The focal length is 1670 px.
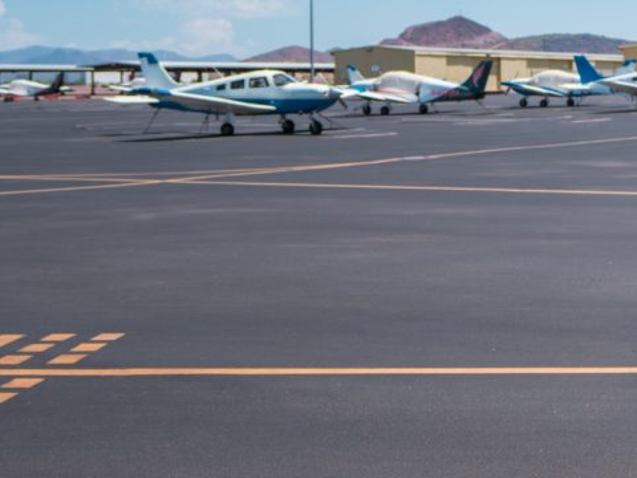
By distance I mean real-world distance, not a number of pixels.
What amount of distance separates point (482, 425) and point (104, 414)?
5.04 ft

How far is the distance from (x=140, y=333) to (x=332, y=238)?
5.36m

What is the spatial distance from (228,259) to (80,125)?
37.7m

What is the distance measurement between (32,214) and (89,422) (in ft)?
36.5

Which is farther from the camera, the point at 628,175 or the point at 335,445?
the point at 628,175

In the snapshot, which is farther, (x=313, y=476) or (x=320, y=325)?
(x=320, y=325)

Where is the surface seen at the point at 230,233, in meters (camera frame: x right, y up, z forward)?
(-0.76, 0.05, 15.02)

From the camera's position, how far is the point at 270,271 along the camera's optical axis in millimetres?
11957

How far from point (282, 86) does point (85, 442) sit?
1339 inches

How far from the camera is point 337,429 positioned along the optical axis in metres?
6.41

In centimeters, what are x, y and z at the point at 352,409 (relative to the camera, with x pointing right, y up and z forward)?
(14, -69, 679)

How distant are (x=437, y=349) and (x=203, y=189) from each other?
13.0m

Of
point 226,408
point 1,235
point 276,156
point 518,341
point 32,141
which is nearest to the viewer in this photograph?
point 226,408

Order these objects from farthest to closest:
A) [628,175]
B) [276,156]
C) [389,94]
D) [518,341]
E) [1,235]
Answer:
[389,94], [276,156], [628,175], [1,235], [518,341]

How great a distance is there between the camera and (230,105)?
129 ft

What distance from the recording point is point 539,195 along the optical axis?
62.1ft

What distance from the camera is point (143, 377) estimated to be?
25.3 ft

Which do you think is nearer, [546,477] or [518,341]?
[546,477]

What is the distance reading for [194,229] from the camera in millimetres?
15504

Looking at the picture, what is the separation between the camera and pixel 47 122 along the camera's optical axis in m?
53.1

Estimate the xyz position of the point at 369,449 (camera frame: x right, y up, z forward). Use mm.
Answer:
(188, -757, 6040)

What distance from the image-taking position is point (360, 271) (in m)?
11.8

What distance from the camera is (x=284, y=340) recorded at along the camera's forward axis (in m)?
8.74
